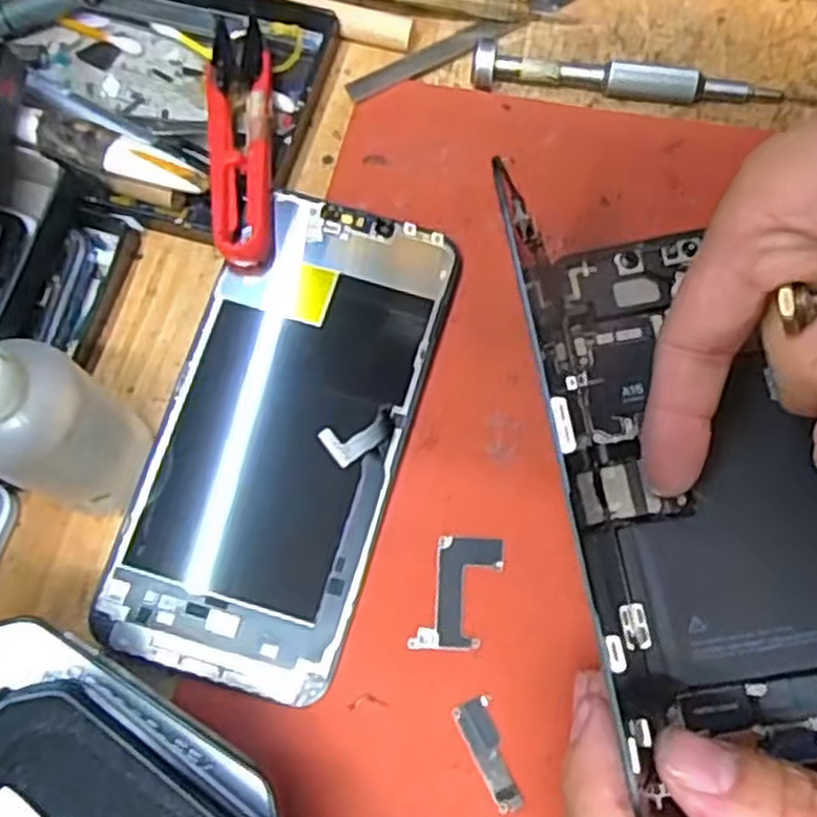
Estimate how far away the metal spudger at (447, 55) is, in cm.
30.7
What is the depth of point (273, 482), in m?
0.25
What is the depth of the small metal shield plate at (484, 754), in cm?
22.7
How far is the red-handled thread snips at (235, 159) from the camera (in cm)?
28.1
